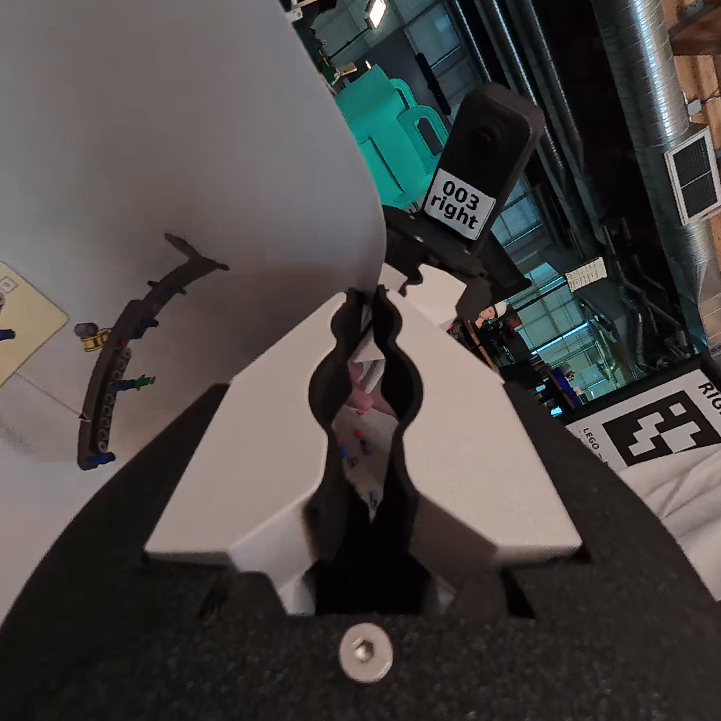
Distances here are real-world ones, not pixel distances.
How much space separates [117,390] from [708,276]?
5.076 m

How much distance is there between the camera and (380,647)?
0.173 feet

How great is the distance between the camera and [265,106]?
0.361 ft

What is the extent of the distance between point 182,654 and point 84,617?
0.017m

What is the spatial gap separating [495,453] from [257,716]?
52mm

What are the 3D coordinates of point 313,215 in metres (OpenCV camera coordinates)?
(-0.014, -0.044, 0.130)

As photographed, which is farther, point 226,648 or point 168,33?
point 168,33

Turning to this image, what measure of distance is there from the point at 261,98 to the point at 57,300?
135 millimetres

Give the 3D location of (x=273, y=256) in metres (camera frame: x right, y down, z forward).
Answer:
(-0.029, -0.036, 0.148)

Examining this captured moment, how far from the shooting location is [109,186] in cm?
14.6

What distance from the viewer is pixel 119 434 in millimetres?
191

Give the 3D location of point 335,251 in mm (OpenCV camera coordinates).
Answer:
(-8, -35, 137)

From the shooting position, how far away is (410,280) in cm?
19.3

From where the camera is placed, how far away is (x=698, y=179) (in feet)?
10.992

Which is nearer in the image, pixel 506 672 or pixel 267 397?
pixel 506 672

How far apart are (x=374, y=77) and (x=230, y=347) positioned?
4.481ft

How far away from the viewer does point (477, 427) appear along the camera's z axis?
8.5 centimetres

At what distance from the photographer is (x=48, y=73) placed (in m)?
0.123

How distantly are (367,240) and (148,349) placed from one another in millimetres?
115

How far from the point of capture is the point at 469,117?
22.7 centimetres
